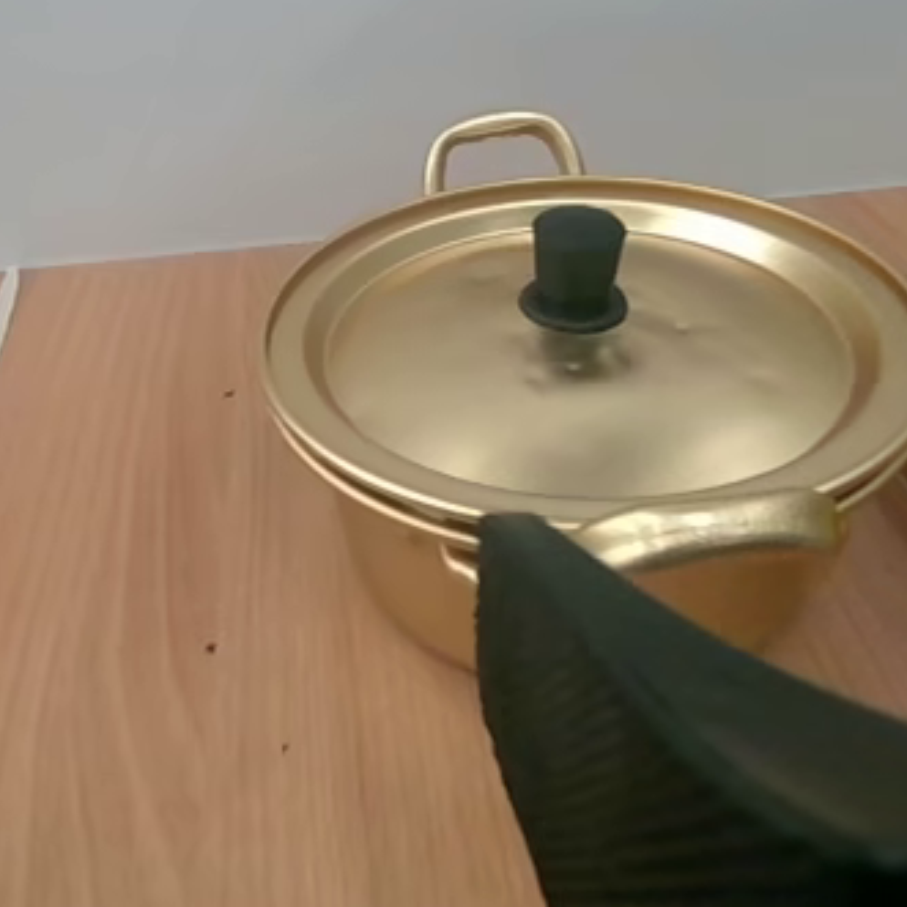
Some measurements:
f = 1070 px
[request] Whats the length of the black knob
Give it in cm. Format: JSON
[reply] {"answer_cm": 3.2}
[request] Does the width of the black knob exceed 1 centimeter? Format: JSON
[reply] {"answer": true}
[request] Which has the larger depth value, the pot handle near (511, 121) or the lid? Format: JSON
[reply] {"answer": "pot handle"}
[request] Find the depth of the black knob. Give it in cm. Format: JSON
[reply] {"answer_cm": 26.5}
